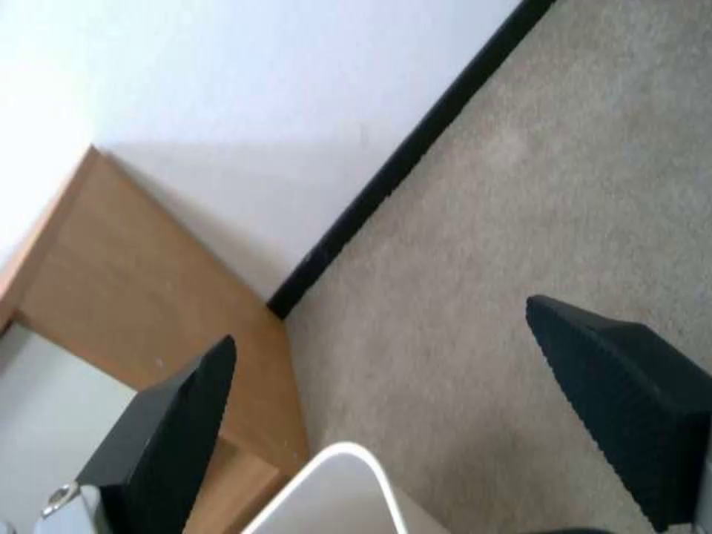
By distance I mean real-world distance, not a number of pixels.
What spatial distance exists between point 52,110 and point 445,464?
2.199ft

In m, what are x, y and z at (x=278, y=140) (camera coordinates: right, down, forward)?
(-0.136, -0.172, 0.636)

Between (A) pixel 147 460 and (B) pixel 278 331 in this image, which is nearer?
(A) pixel 147 460

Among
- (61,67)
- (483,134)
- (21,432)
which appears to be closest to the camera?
(21,432)

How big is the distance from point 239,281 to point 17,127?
37.0cm

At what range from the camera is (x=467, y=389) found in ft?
1.594

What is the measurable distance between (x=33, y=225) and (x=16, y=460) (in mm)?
320

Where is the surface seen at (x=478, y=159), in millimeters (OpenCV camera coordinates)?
(218, -147, 635)

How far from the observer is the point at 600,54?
0.568 metres

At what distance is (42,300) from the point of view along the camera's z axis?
1.119ft

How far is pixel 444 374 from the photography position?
513 millimetres

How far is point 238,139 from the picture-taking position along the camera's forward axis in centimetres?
61.5

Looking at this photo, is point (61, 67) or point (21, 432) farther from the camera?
point (61, 67)

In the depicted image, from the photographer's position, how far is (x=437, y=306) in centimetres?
56.5

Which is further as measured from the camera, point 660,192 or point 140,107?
point 140,107

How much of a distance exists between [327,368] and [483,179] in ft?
1.210

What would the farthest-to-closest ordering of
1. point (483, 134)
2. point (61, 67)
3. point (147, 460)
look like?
point (483, 134) → point (61, 67) → point (147, 460)

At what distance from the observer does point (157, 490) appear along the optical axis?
0.080m

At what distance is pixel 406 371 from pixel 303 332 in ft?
0.848

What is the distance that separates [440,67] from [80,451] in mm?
692

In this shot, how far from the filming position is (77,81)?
516 mm

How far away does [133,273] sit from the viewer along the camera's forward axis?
469 mm

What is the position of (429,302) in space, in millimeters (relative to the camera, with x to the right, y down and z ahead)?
(119, 39, 579)
